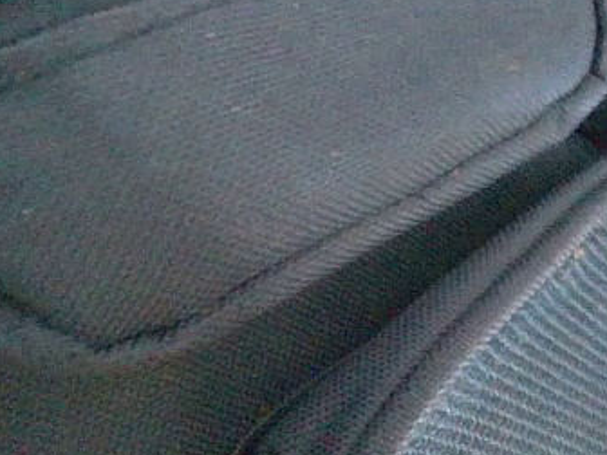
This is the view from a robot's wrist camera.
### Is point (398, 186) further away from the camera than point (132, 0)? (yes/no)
yes

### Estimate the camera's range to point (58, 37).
about 7.5 centimeters

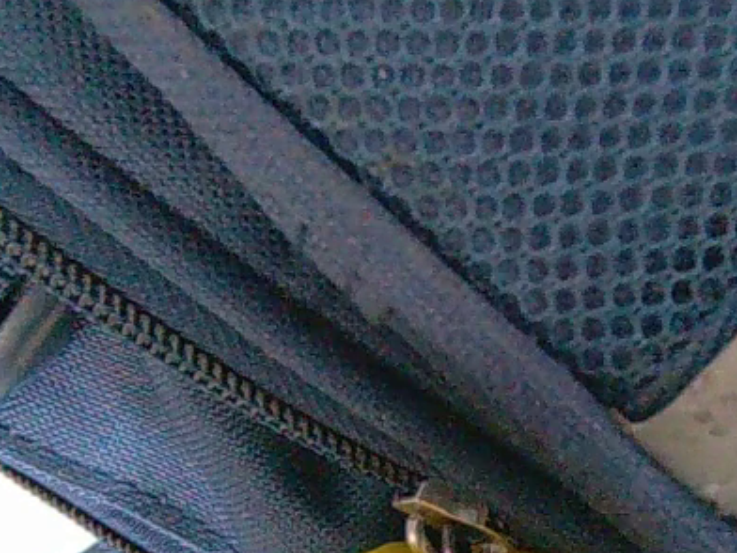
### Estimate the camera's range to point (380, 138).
about 6.1 centimeters

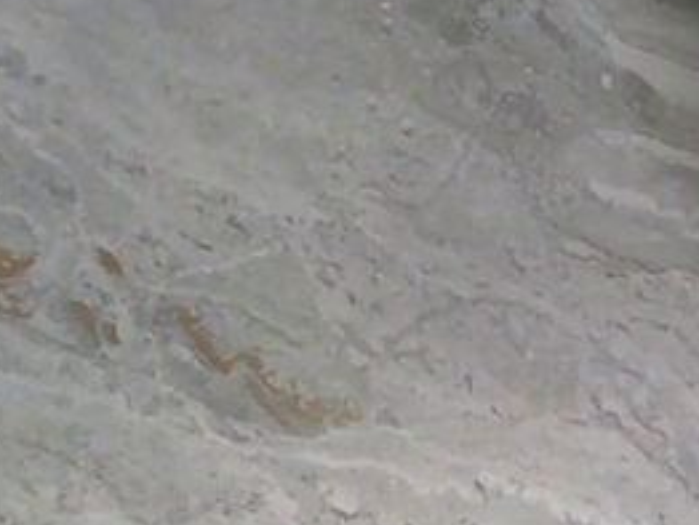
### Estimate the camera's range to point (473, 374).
about 17.8 centimeters

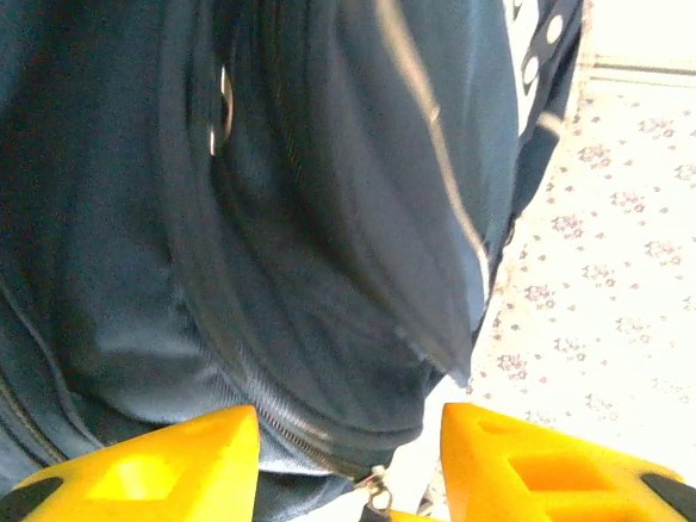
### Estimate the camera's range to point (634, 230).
about 65.9 centimeters

